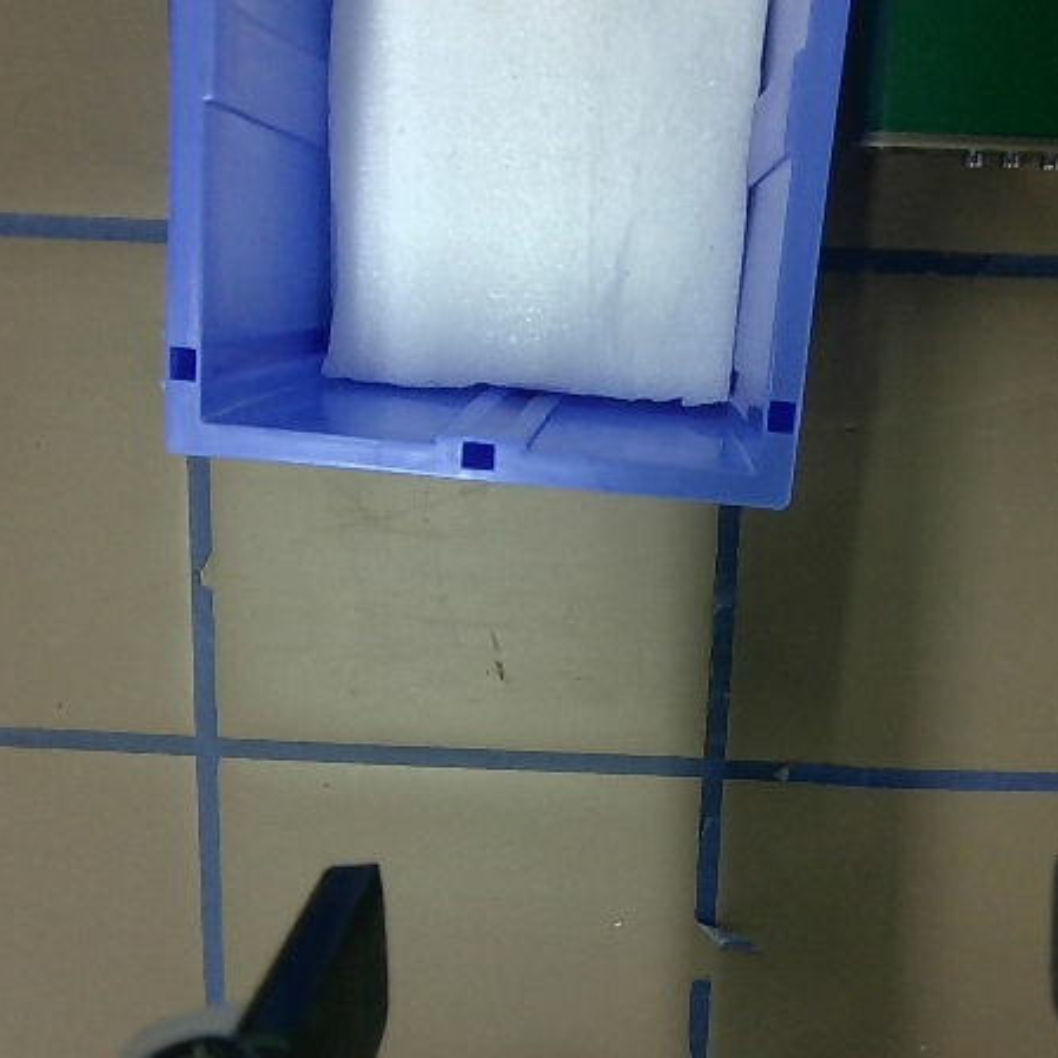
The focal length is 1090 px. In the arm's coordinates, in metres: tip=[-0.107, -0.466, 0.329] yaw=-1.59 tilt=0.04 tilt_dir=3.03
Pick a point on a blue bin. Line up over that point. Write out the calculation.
Blue bin: at (249, 220)
Going straight down, the gripper lands at: (660, 508)
Offset right in the image ≈ -0.141 m
Offset up in the image ≈ 0.120 m
Image right, in the arm's axes = (cos(yaw), sin(yaw)) = (cos(-1.59), sin(-1.59)) = (-0.019, -1.000)
Image up, in the arm's axes = (-sin(yaw), cos(yaw)) = (1.000, -0.019)
Move = offset right × image right + offset up × image up = -0.141 × (-0.019, -1.000) + 0.120 × (1.000, -0.019) = (0.123, 0.139) m
Target = tip + move = (-0.107, -0.466) + (0.123, 0.139) = (0.016, -0.327) m
Distance to move = √(0.123² + 0.139²) = 0.186 m
Lined up already (within 0.02 m)? 0.186 ≥ 0.02, so no
